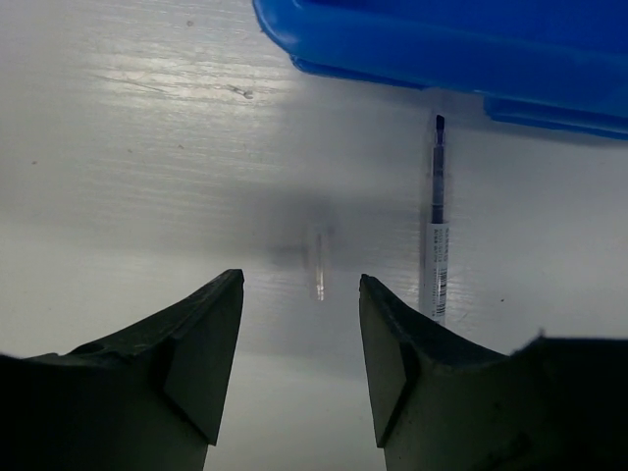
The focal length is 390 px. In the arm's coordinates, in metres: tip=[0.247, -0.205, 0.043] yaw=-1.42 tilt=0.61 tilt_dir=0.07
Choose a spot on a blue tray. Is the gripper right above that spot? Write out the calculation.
Blue tray: pixel (546, 61)
Spot straight below the gripper: (297, 256)
Gap right in the image ~ 0.053 m
Gap up in the image ~ 0.072 m
Image right, in the arm's axes = (cos(yaw), sin(yaw)) = (cos(-1.42), sin(-1.42)) = (0.150, -0.989)
Image up, in the arm's axes = (-sin(yaw), cos(yaw)) = (0.989, 0.150)
Move = gap right * image right + gap up * image up = 0.053 * (0.150, -0.989) + 0.072 * (0.989, 0.150) = (0.079, -0.042) m
Target = tip + move = (0.247, -0.205) + (0.079, -0.042) = (0.326, -0.247) m
Length of the move = sqrt(0.079**2 + (-0.042)**2) = 0.089 m
Lined up (within 0.02 m)? 0.089 >= 0.02, so no
